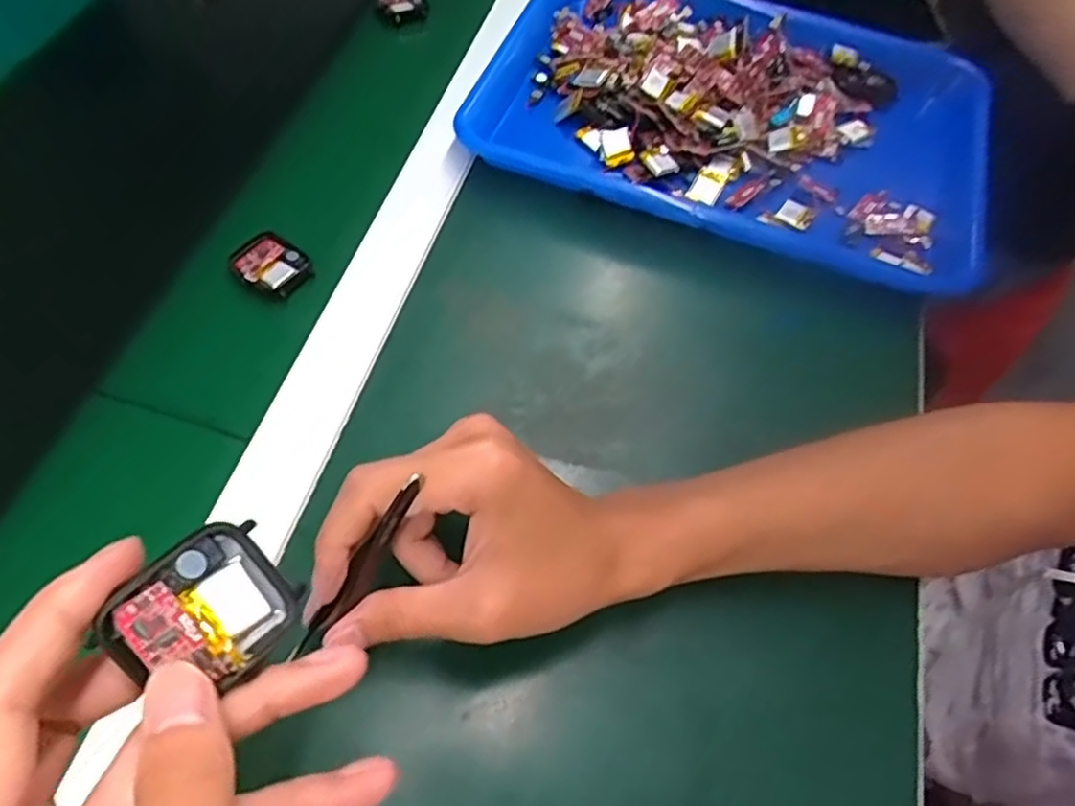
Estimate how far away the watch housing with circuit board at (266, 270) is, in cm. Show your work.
Edge pixels: (246, 286), (295, 246)
Physical size ≈ 3.8 cm
Size in pixels = √((295 − 246)² + (286 − 246)²) = 63 px
Focal length ≈ 710 px
Distance = focal length × physical size ÷ size in pixels = 710 × 3.8 ÷ 63 = 42.8 cm
